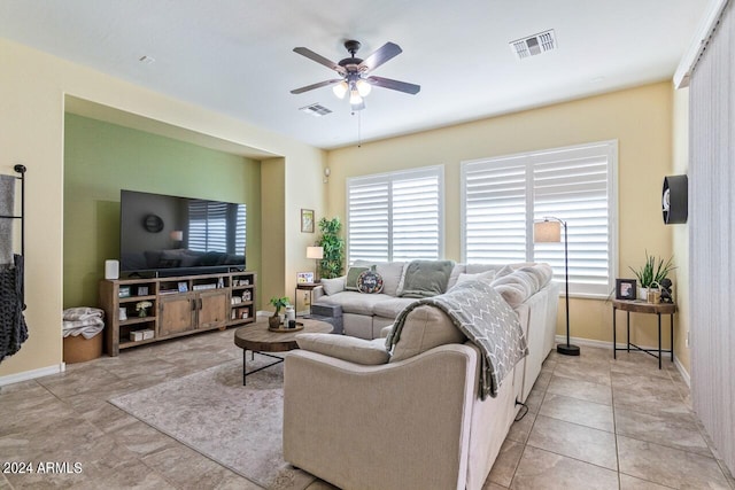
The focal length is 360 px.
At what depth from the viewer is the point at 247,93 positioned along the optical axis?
13.5ft

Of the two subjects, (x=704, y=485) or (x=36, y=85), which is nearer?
(x=704, y=485)

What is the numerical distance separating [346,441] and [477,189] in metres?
4.10

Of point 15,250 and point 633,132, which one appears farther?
point 633,132

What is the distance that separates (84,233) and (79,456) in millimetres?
2979

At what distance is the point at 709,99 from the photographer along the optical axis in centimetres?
217

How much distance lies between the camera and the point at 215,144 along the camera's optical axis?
5.10 m

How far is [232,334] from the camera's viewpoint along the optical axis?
4.87 meters

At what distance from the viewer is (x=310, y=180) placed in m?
6.31

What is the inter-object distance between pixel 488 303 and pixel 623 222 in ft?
10.5

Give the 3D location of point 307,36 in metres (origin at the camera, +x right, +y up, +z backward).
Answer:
(-0.51, 1.75, -2.98)

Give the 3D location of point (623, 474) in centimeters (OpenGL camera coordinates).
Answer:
(135, -122, -188)

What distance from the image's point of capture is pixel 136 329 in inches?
171

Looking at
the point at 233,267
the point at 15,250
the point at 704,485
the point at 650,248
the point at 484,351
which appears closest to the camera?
the point at 484,351

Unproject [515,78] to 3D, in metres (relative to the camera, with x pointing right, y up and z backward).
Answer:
(1.56, 1.76, -3.76)

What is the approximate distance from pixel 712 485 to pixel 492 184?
372 cm

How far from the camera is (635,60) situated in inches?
134

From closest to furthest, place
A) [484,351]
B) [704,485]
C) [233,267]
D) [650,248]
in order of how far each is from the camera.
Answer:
[484,351], [704,485], [650,248], [233,267]

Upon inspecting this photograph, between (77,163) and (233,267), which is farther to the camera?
(233,267)

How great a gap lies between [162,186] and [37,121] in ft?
5.39

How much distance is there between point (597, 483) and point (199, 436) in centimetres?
229

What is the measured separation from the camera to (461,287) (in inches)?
81.6

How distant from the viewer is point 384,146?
596 centimetres
